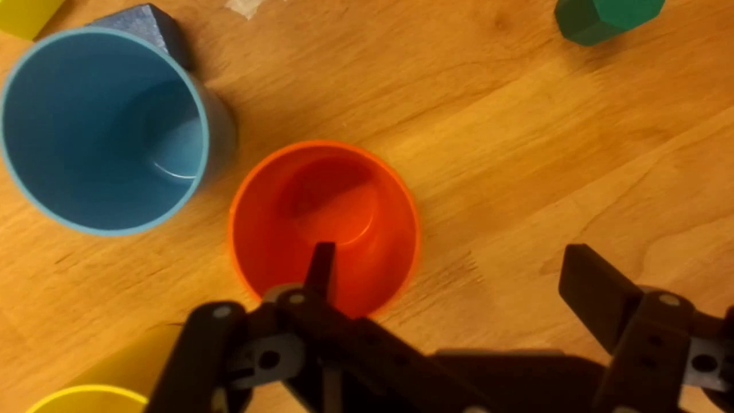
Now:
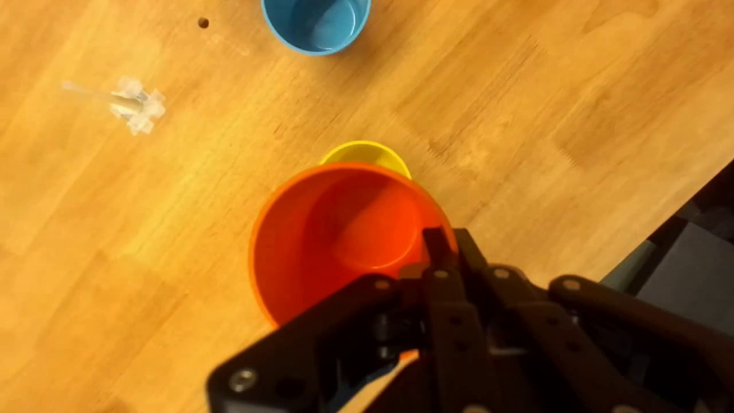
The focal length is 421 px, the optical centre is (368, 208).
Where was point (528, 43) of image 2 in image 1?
[462, 263]
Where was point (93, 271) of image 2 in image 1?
out of view
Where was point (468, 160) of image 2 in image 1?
hidden
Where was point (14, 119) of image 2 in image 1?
out of view
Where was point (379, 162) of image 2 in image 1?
hidden
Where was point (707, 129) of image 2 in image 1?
out of view
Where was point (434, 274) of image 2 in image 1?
on the gripper
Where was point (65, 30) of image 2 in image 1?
out of view
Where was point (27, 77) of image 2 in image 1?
out of view
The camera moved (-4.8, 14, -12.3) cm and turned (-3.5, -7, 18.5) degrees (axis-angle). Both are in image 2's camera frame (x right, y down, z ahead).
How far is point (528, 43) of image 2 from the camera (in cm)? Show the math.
In image 1: (462, 263)
Lens distortion: small
With the camera's turn undone = (462, 263) rotated by (3.5, 7, -18.5) degrees = (526, 197)
Shift in y = 197 − 43 = 154 px
Pixels from centre = 197 − 208 = -11 px
Depth = (focal length × move down − pixels from centre × move ahead) / shift = (421 × 14 − (-11) × (-12.3)) / 154 = (5894 − 135.3) / 154 = 5758.7 / 154 = 37.4 cm
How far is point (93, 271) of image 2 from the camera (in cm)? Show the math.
In image 1: out of view, so can't triangulate
Estimated depth ≈ 43.1 cm
